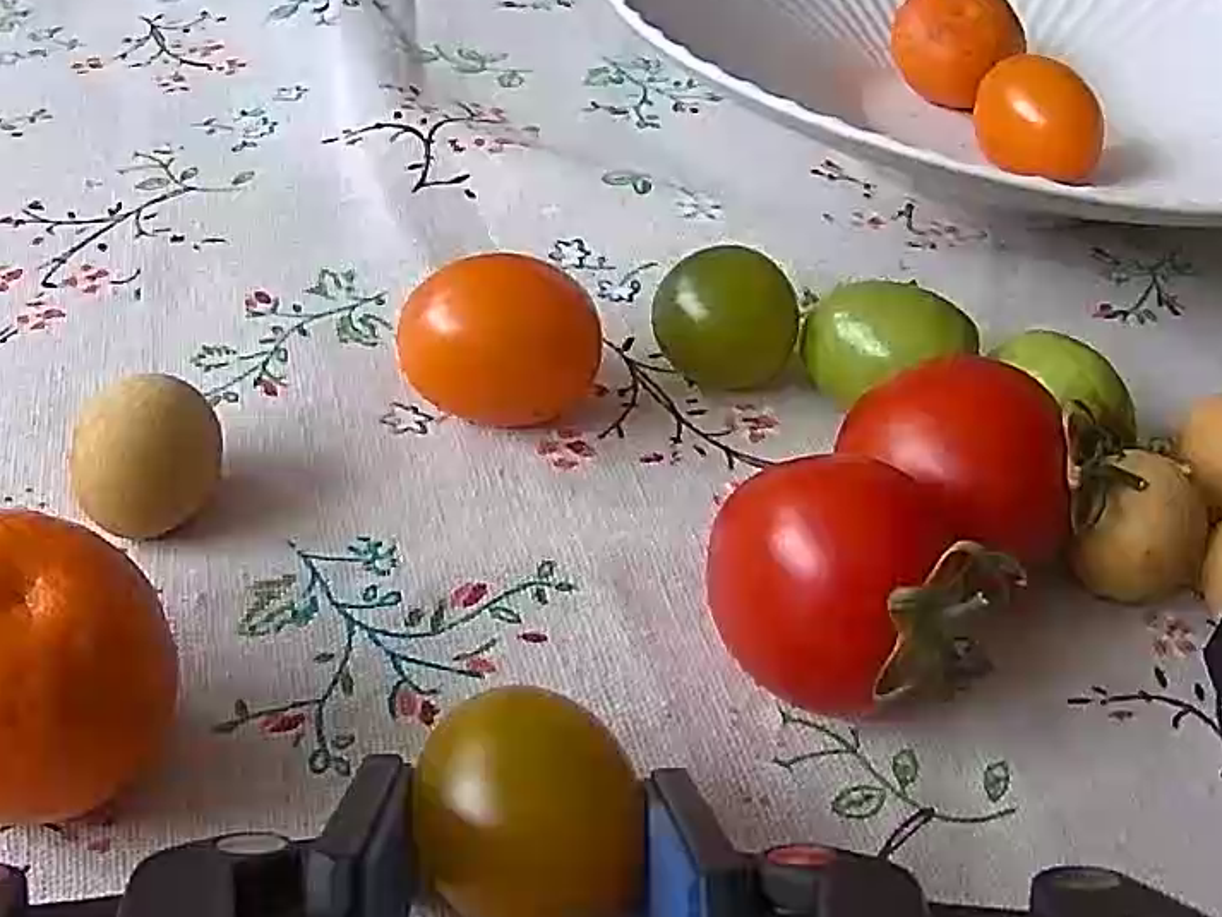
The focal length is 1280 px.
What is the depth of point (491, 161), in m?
0.289
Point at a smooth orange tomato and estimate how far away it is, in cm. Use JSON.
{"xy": [499, 338], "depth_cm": 21.6}
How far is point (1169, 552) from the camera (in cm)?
18.7
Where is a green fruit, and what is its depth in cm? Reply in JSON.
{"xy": [871, 329], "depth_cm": 22.3}
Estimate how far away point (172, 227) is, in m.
0.275
